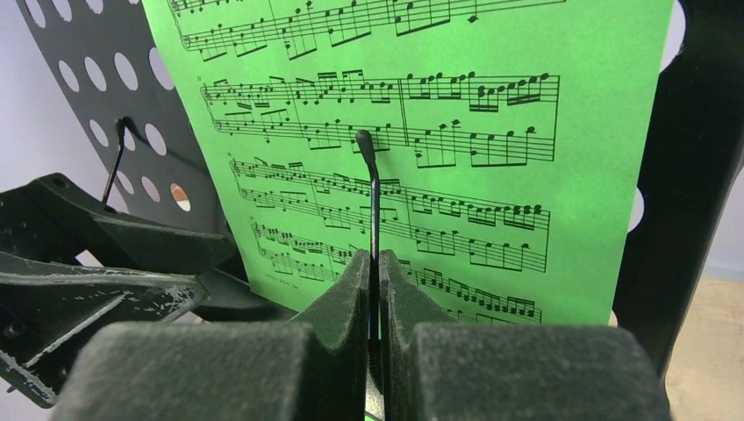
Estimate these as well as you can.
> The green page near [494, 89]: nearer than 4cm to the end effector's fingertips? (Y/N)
N
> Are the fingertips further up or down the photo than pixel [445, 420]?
up
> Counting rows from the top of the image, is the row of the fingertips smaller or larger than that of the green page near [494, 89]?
larger
